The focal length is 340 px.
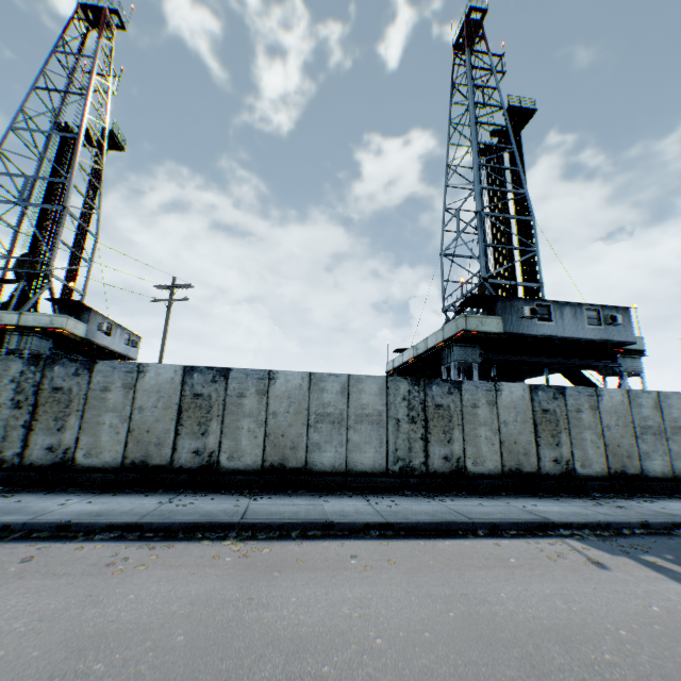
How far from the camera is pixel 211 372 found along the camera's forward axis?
396 inches

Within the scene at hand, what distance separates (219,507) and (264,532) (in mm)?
1672

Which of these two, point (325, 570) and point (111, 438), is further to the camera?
point (111, 438)

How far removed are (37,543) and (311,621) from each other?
510 centimetres

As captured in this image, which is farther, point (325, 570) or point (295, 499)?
point (295, 499)

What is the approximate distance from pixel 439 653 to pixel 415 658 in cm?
26

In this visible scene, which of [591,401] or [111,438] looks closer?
[111,438]

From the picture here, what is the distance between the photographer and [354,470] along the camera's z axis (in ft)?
32.7

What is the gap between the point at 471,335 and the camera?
1545cm

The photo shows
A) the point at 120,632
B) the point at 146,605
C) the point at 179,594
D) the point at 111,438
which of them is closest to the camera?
the point at 120,632

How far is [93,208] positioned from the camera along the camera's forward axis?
27906mm

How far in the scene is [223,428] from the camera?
9742 millimetres

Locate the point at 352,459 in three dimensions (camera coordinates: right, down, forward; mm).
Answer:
(360, 3495, 10031)

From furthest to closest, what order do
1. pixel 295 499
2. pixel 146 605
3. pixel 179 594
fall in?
pixel 295 499
pixel 179 594
pixel 146 605

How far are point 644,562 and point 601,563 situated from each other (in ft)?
2.66

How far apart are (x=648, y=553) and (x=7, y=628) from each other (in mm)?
9308

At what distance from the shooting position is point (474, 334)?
15484mm

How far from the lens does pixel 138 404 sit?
31.4 feet

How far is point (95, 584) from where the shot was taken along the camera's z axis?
4289 mm

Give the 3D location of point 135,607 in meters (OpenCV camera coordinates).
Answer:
(-2.29, 2.98, 3.81)

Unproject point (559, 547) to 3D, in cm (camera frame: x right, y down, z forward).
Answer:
(406, 384, 632)

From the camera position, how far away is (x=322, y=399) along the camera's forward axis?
10.3 metres

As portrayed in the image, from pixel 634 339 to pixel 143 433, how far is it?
21271 millimetres
